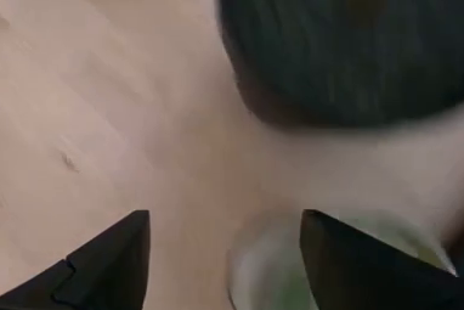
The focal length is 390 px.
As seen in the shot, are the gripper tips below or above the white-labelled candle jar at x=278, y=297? above
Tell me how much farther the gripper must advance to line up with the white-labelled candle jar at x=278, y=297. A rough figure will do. 0.08 m
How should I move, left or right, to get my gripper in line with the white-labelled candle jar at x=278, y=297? right
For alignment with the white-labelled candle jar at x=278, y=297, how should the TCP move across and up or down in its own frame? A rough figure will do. right by 0.04 m / down by 0.10 m
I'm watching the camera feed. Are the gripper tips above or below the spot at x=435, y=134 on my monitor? below
